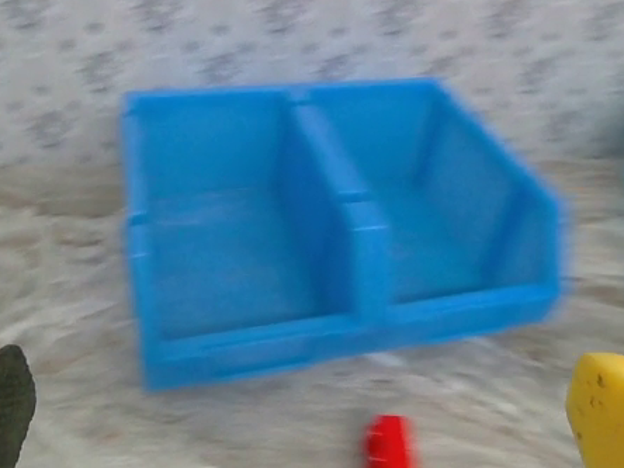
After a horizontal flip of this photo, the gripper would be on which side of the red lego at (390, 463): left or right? right
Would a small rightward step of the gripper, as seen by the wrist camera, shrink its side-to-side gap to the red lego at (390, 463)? yes
